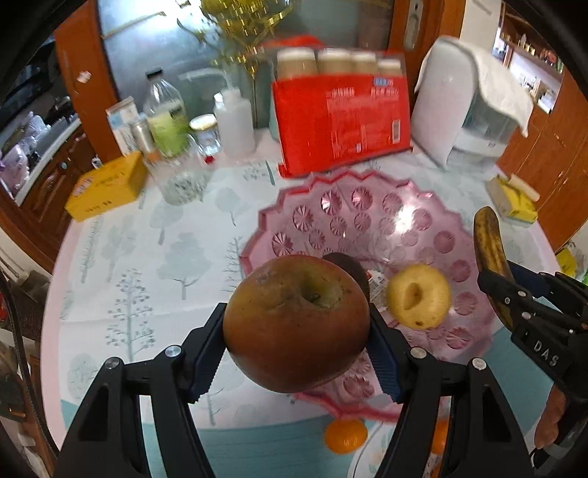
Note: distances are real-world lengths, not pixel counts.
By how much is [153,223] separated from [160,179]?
0.071 meters

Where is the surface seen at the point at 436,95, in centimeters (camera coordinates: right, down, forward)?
(28.9, -30.9, 30.4)

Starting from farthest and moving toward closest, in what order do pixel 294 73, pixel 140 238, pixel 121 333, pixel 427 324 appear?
pixel 140 238 > pixel 294 73 > pixel 121 333 > pixel 427 324

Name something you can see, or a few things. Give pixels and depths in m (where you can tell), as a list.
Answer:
- red-brown apple [296, 324]: 0.076 m
- yellow apple [419, 296]: 0.188 m
- yellow box [107, 186]: 0.290 m
- white appliance [467, 107]
- pink glass fruit dish [353, 217]
- orange [346, 436]: 0.141 m

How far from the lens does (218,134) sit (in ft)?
1.184

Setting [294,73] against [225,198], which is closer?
[294,73]

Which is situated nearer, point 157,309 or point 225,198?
point 157,309

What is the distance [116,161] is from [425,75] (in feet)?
2.187

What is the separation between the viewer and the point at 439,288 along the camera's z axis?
0.180 meters

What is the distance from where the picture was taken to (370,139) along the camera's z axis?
0.333 metres

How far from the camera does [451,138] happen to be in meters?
0.321

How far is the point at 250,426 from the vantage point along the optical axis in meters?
0.172

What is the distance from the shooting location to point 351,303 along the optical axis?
3.48 inches

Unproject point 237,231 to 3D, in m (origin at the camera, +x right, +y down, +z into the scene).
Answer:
(-0.074, -0.024, 0.296)

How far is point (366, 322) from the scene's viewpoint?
91 mm

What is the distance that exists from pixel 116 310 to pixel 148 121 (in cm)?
31.6

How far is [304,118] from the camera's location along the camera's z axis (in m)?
0.275

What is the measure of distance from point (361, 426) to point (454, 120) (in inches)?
19.42
